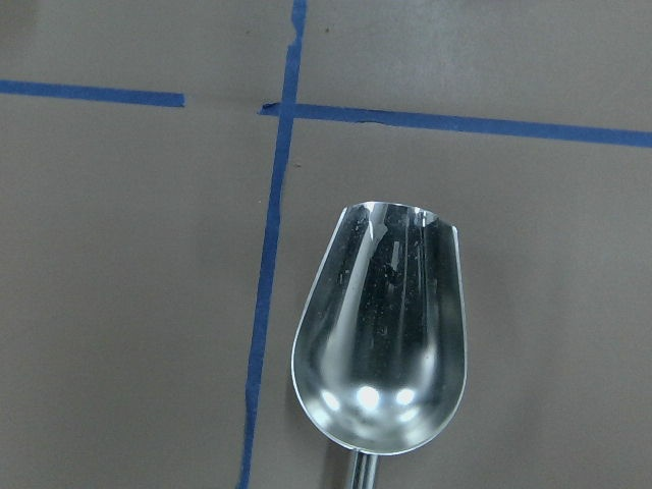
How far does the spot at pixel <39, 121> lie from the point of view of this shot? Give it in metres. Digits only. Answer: 0.333
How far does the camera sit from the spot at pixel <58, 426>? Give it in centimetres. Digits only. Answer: 31.8
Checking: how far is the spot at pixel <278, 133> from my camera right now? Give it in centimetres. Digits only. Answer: 32.0
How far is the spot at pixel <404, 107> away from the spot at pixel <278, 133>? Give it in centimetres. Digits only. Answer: 8.7
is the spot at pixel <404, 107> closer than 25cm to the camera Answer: no
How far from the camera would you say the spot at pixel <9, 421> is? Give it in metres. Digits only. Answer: 0.321
